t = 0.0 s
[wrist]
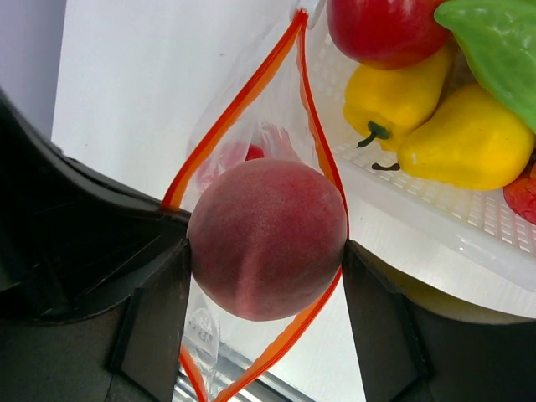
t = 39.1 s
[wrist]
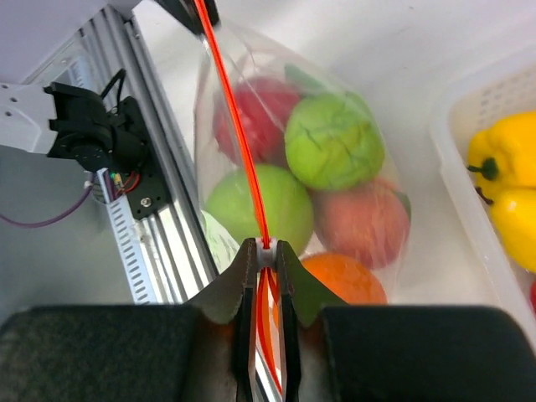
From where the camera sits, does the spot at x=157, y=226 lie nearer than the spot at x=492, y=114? nope
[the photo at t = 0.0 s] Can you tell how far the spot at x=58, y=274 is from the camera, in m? 0.118 metres
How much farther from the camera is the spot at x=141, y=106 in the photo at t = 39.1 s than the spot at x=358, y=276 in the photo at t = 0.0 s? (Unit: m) 0.403 metres
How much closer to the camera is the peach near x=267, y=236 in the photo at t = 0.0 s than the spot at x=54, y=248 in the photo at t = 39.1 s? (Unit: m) 0.436 metres
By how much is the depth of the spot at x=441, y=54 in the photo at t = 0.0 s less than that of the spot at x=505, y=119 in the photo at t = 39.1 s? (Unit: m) 0.047 metres
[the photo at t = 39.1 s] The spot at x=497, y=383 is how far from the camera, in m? 0.029 metres
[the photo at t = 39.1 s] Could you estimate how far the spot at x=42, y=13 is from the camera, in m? 0.569 metres
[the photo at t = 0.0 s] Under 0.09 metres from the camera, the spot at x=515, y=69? nope
